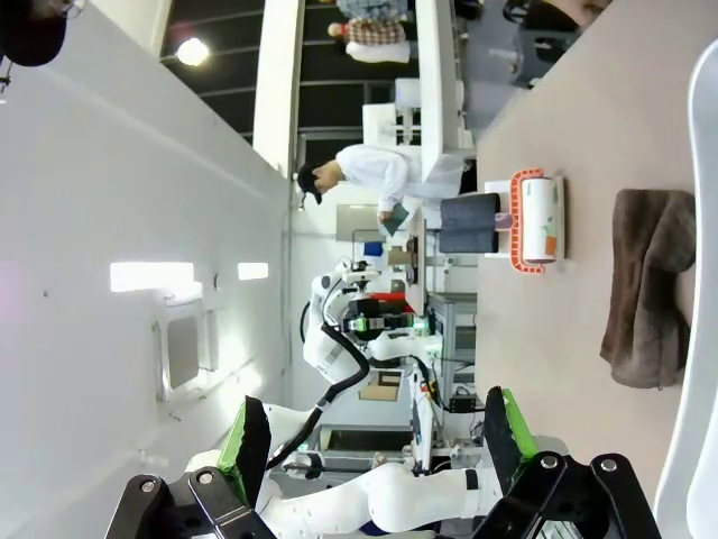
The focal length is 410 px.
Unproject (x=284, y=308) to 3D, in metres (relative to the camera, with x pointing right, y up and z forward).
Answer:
(-1.075, -0.423, 5.831)

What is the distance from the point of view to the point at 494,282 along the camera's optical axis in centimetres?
83.5

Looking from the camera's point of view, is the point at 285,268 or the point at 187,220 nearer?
the point at 187,220

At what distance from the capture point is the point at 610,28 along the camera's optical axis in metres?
0.311

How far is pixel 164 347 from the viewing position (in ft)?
8.464

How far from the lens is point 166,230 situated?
105.80 inches

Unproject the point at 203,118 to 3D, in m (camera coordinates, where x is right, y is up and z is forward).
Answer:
(-1.325, 1.368, 3.138)

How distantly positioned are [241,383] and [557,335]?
403.1 centimetres

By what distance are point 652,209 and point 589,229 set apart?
0.488 ft

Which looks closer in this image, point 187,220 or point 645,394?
point 645,394

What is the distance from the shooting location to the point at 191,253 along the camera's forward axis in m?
3.060

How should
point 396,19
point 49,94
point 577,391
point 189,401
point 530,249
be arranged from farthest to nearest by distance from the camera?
point 396,19
point 189,401
point 49,94
point 530,249
point 577,391

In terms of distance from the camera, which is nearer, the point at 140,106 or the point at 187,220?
the point at 140,106

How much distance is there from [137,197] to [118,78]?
76.7 cm

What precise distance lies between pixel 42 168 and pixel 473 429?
2781mm

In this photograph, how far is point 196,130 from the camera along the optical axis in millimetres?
3036

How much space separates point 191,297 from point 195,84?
394.6 centimetres

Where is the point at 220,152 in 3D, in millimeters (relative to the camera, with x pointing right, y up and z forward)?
(-1294, 1184, 3557)

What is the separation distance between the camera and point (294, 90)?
5.532 m

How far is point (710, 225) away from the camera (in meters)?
0.198

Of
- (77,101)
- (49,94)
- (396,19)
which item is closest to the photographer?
(49,94)

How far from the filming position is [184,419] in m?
2.843

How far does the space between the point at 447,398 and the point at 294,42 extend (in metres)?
5.491
